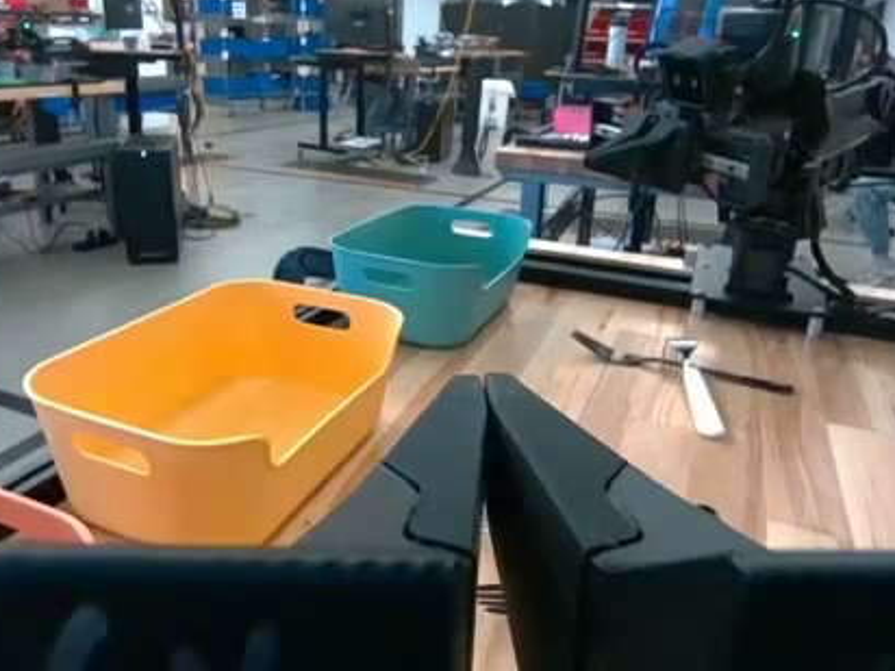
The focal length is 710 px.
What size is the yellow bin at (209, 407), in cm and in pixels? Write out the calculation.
Real size ≈ 20.6 cm
Edges: (66, 489), (395, 345)
Size in pixels = √((395 - 66)² + (489 - 345)²) = 359 px
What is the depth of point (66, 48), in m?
3.883
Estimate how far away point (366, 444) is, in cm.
45.9
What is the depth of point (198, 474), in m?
0.316
